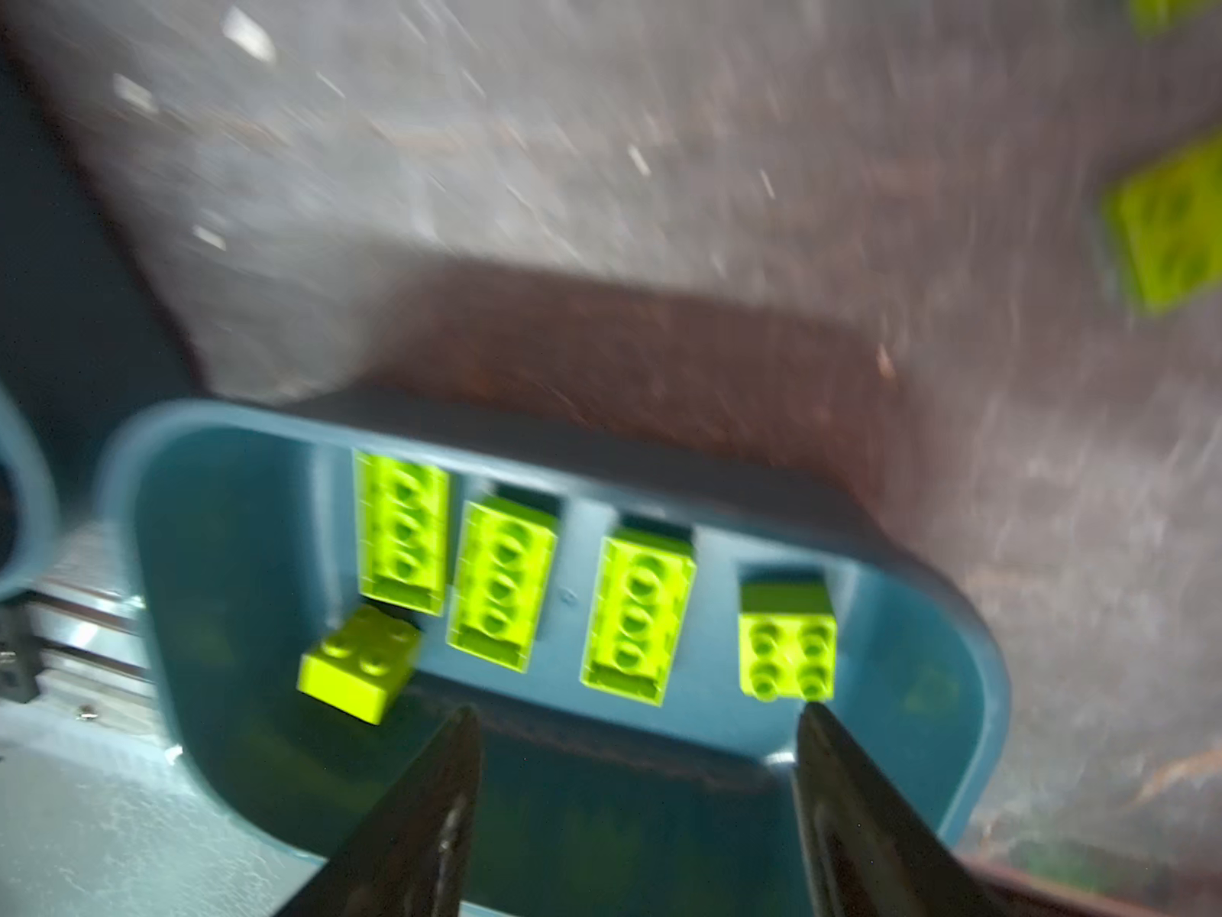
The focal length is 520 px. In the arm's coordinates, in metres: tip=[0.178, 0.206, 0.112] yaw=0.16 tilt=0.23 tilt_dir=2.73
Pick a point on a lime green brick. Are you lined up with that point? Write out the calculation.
Lime green brick: pixel (648, 568)
Where the gripper would land: (679, 495)
Error right in the image ≈ -0.008 m
Error up in the image ≈ -0.020 m
Image right, in the arm's axes = (cos(yaw), sin(yaw)) = (cos(0.16), sin(0.16)) = (0.987, 0.159)
Image up, in the arm's axes = (-sin(yaw), cos(yaw)) = (-0.159, 0.987)
Move = error right * image right + error up * image up = -0.008 * (0.987, 0.159) + (-0.020) * (-0.159, 0.987) = (-0.005, -0.021) m
Goal = tip + move = (0.178, 0.206) + (-0.005, -0.021) = (0.173, 0.185) m
Length of the move = sqrt((-0.005)^2 + (-0.021)^2) = 0.022 m
Lined up (within 0.02 m)? 0.022 >= 0.02, so no
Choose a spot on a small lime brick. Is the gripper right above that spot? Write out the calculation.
Small lime brick: pixel (786, 622)
Where the gripper would land: (679, 495)
Error right in the image ≈ 0.039 m
Error up in the image ≈ -0.034 m
Image right, in the arm's axes = (cos(yaw), sin(yaw)) = (cos(0.16), sin(0.16)) = (0.987, 0.159)
Image up, in the arm's axes = (-sin(yaw), cos(yaw)) = (-0.159, 0.987)
Move = error right * image right + error up * image up = 0.039 * (0.987, 0.159) + (-0.034) * (-0.159, 0.987) = (0.044, -0.027) m
Goal = tip + move = (0.178, 0.206) + (0.044, -0.027) = (0.222, 0.179) m
Length of the move = sqrt(0.044^2 + (-0.027)^2) = 0.052 m
Lined up (within 0.02 m)? 0.052 >= 0.02, so no
